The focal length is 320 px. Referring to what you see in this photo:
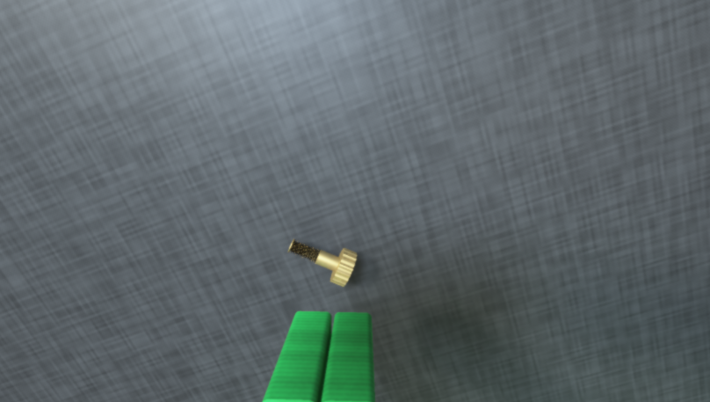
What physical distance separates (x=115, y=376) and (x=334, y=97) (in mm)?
164

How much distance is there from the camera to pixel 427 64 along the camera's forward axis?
11.6 centimetres

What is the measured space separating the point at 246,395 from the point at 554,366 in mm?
146

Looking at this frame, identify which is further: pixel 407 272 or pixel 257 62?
pixel 407 272

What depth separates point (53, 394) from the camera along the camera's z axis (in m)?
0.156

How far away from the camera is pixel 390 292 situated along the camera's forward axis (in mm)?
139

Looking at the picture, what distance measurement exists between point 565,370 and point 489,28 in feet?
0.500

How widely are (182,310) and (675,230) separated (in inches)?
8.30

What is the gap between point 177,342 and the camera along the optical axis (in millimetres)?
147

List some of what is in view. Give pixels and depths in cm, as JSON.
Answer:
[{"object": "bolt", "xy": [329, 260], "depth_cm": 12.5}]

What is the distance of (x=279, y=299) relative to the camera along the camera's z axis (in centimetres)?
14.1

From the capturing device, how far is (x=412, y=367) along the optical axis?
0.488 feet

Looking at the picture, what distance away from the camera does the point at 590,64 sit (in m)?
0.115

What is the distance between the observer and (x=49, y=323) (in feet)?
0.477

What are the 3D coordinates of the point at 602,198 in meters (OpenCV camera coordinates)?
(0.098, -0.001, 0.127)

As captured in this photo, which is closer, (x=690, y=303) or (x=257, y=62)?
(x=257, y=62)

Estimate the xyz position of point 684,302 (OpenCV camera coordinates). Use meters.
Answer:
(0.144, 0.044, 0.138)
